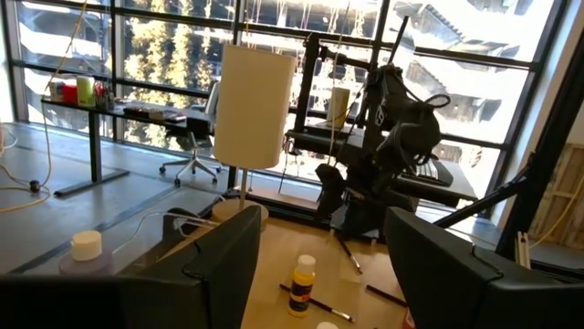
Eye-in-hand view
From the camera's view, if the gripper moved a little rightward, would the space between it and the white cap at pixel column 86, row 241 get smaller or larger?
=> Larger
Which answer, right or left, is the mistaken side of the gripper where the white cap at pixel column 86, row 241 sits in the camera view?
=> Right
